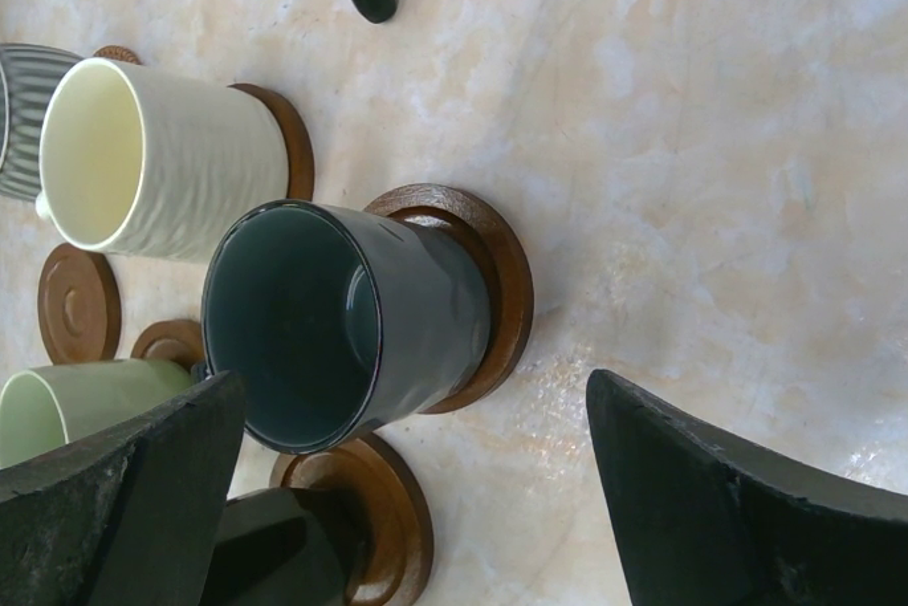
- Is the dark green-grey cup small enough across to fit a 200 mm opening? Yes or no?
- yes
- Quick one: the dark green-grey cup or the grooved brown coaster at (80, 300), which is farther out from the camera?
- the grooved brown coaster
